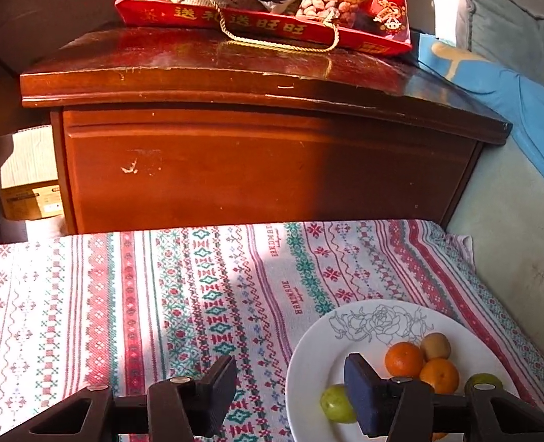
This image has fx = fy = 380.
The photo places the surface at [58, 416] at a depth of 7.1 cm.
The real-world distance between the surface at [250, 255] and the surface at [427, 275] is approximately 18.5 cm.
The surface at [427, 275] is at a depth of 37.3 cm.
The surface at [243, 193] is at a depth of 36.7 cm.
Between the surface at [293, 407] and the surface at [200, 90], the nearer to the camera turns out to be the surface at [293, 407].
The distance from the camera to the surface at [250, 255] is 35.5 cm.
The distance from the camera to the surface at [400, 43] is 47.1 cm.
